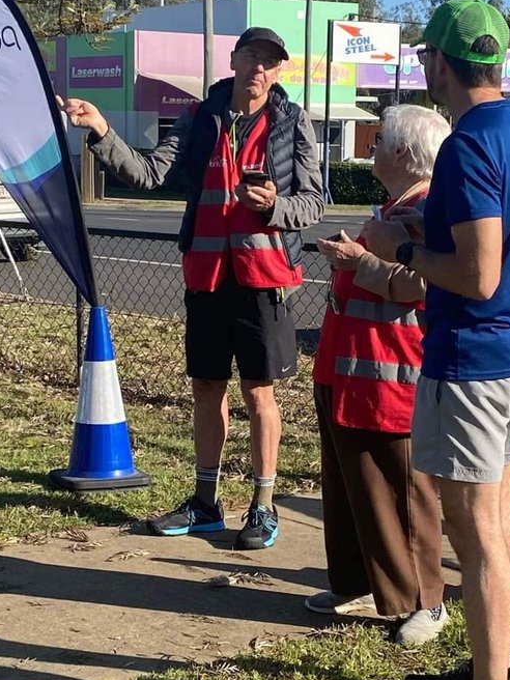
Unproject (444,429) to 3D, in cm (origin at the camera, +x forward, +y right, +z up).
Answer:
(311, 50, -24)

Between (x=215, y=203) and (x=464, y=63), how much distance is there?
1797 mm

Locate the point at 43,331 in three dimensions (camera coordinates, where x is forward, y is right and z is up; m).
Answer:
(9.72, -1.73, 0.07)

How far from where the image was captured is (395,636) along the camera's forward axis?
390 cm

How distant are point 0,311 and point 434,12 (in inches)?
312

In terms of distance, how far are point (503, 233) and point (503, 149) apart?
22 cm

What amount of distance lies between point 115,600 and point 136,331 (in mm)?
5611

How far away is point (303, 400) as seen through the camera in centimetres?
746

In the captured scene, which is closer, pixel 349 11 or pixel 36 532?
pixel 36 532

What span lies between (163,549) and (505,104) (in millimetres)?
2471

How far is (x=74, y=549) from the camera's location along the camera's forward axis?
4.75 m

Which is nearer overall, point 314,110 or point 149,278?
point 149,278

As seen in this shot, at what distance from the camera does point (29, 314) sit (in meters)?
10.5

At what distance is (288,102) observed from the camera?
15.5ft

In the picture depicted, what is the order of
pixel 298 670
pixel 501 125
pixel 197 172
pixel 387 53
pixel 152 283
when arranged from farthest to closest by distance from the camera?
pixel 387 53, pixel 152 283, pixel 197 172, pixel 298 670, pixel 501 125

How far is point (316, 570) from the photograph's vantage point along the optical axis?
4.61 meters

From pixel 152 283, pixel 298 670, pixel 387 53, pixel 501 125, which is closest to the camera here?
pixel 501 125

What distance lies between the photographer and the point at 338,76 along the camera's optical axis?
1654 inches

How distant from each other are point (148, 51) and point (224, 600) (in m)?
36.1

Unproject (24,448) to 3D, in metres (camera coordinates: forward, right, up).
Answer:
(6.24, -1.21, -0.57)

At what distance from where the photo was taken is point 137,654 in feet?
12.4

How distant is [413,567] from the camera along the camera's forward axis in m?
3.89

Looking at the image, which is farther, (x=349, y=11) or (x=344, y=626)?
(x=349, y=11)
